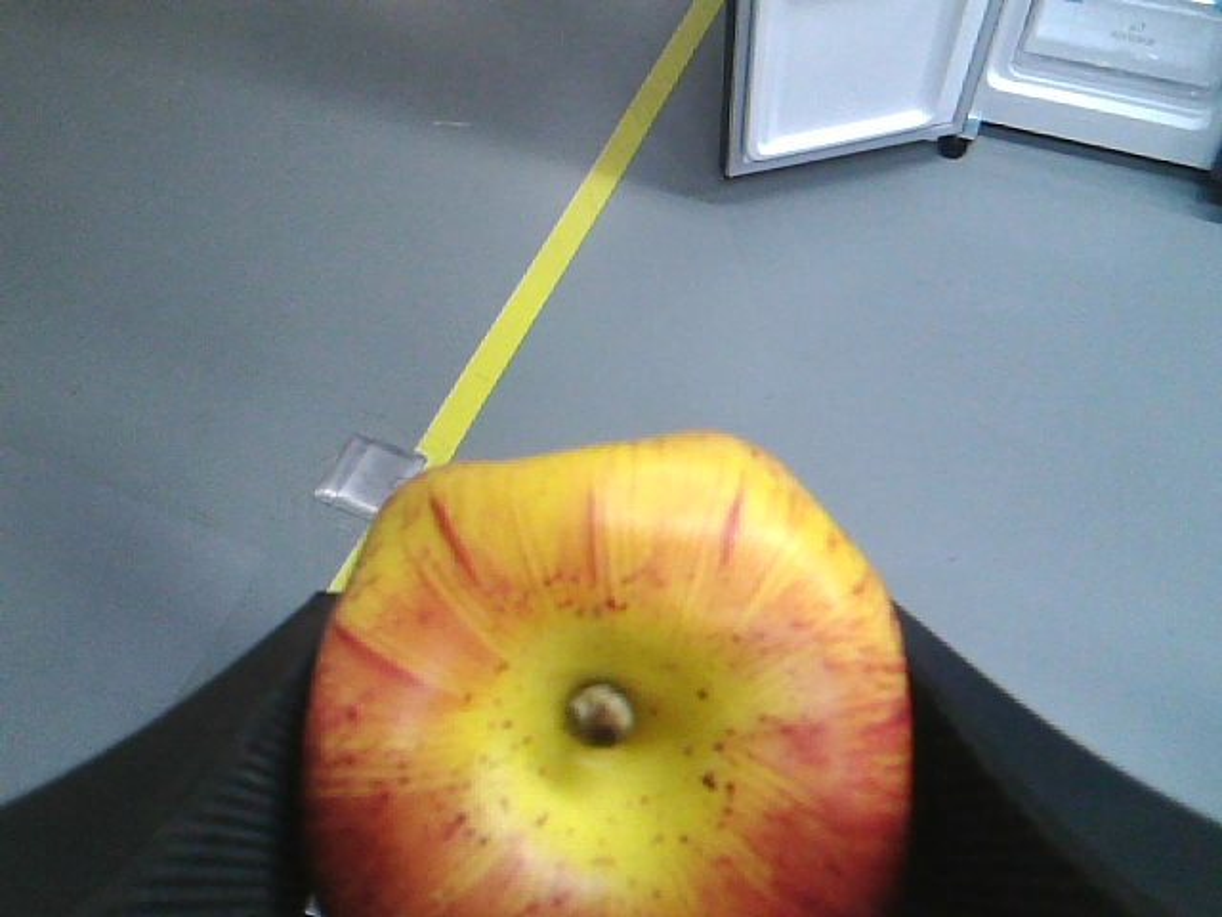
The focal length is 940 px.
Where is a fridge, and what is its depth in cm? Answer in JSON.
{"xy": [829, 77], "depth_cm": 135.8}
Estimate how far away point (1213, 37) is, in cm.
134.4
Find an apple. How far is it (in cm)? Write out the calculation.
Location: (608, 692)
Edge pixels: (316, 674), (905, 674)
Apparent size = 905 - 316 = 589 px
Physical size: about 6.2 cm
Depth = focal length * physical size / apparent size = 940 * 6.2 / 589 = 9.9 cm
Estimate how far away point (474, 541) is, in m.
0.102
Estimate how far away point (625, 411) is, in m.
1.320
